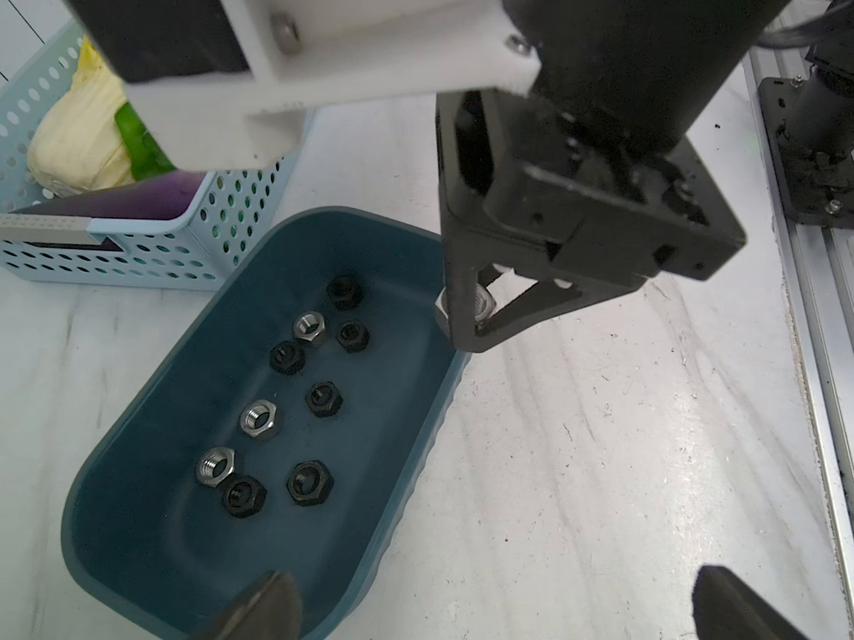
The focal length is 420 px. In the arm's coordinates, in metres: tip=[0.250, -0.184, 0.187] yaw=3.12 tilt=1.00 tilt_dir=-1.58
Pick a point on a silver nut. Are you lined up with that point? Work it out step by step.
Silver nut: at (215, 467)
Spot straight below the gripper: (483, 597)
Offset right in the picture ≈ -0.171 m
Offset up in the picture ≈ 0.069 m
Picture right, in the arm's axes = (cos(yaw), sin(yaw)) = (cos(3.12), sin(3.12)) = (-1.000, 0.022)
Picture up, in the arm's axes = (-sin(yaw), cos(yaw)) = (-0.022, -1.000)
Move = offset right × picture right + offset up × picture up = -0.171 × (-1.000, 0.022) + 0.069 × (-0.022, -1.000) = (0.169, -0.073) m
Goal = tip + move = (0.250, -0.184) + (0.169, -0.073) = (0.419, -0.257) m
Distance to move = √(0.169² + (-0.073)²) = 0.184 m
Lined up (within 0.02 m)? 0.184 ≥ 0.02, so no
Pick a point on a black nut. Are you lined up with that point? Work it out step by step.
Black nut: at (307, 485)
Spot straight below the gripper: (483, 597)
Offset right in the picture ≈ -0.110 m
Offset up in the picture ≈ 0.059 m
Picture right, in the arm's axes = (cos(yaw), sin(yaw)) = (cos(3.12), sin(3.12)) = (-1.000, 0.022)
Picture up, in the arm's axes = (-sin(yaw), cos(yaw)) = (-0.022, -1.000)
Move = offset right × picture right + offset up × picture up = -0.110 × (-1.000, 0.022) + 0.059 × (-0.022, -1.000) = (0.109, -0.061) m
Goal = tip + move = (0.250, -0.184) + (0.109, -0.061) = (0.359, -0.245) m
Distance to move = √(0.109² + (-0.061)²) = 0.125 m
Lined up (within 0.02 m)? 0.125 ≥ 0.02, so no
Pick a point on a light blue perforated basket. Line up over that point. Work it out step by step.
Light blue perforated basket: at (186, 252)
Spot straight below the gripper: (483, 597)
Offset right in the picture ≈ -0.203 m
Offset up in the picture ≈ 0.198 m
Picture right, in the arm's axes = (cos(yaw), sin(yaw)) = (cos(3.12), sin(3.12)) = (-1.000, 0.022)
Picture up, in the arm's axes = (-sin(yaw), cos(yaw)) = (-0.022, -1.000)
Move = offset right × picture right + offset up × picture up = -0.203 × (-1.000, 0.022) + 0.198 × (-0.022, -1.000) = (0.199, -0.202) m
Goal = tip + move = (0.250, -0.184) + (0.199, -0.202) = (0.449, -0.386) m
Distance to move = √(0.199² + (-0.202)²) = 0.284 m
Lined up before moving (within 0.02 m)? 0.284 ≥ 0.02, so no
